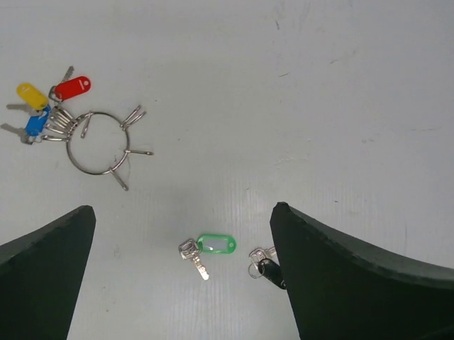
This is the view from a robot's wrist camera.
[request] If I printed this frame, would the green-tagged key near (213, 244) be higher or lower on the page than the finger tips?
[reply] The green-tagged key near (213, 244) is lower in the frame.
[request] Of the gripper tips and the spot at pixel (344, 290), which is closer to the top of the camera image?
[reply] The gripper tips are nearer the top of the camera image than the spot at pixel (344, 290).
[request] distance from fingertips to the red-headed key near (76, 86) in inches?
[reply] My estimate: 12.6 inches.
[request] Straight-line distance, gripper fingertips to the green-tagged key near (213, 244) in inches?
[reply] About 9.8 inches straight-line.
